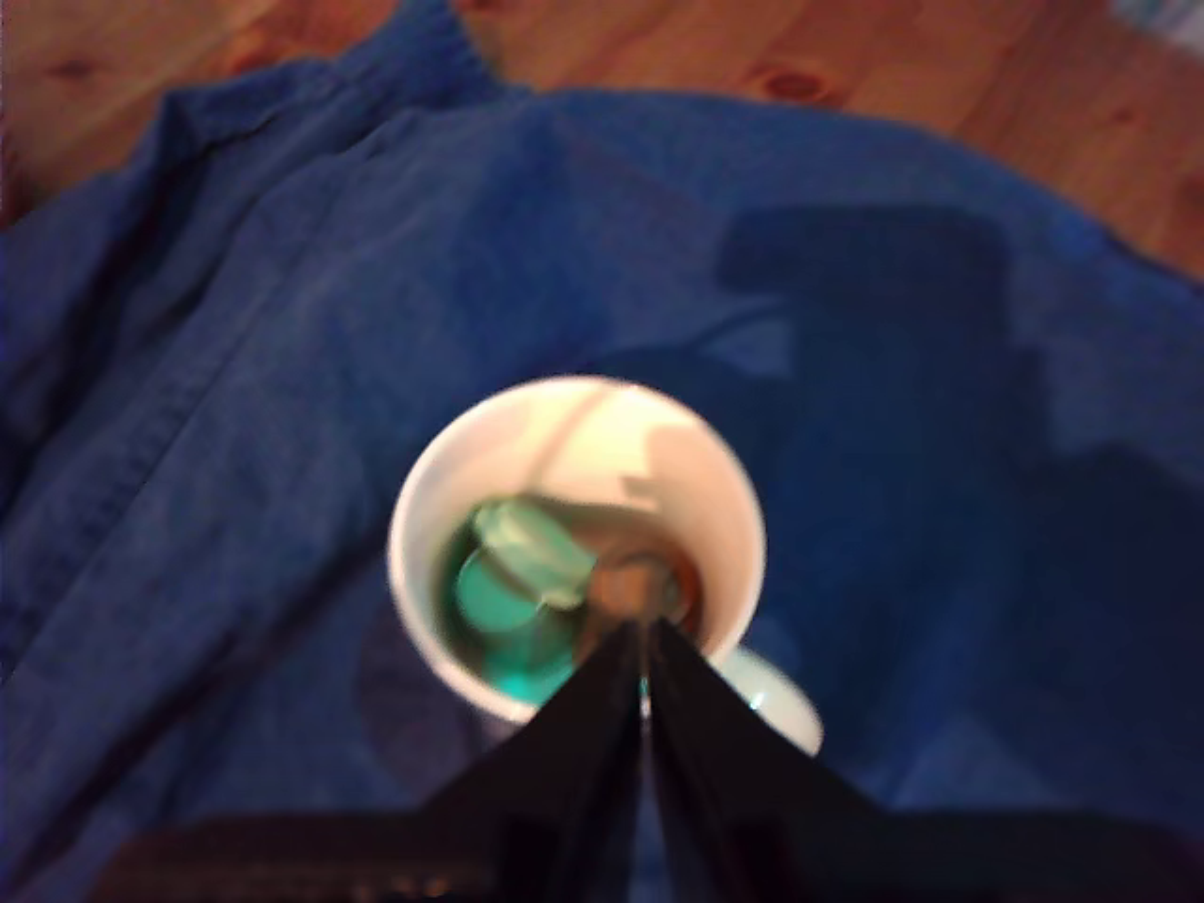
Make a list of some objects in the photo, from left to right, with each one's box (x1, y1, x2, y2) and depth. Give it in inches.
1. blue cloth: [0, 0, 1204, 903], 11.3 in
2. brown object: [6, 0, 1204, 277], 15.4 in
3. white cup: [388, 376, 822, 754], 8.3 in
4. green plastic object: [455, 549, 540, 638], 8.1 in
5. green plastic object: [472, 499, 596, 611], 8.1 in

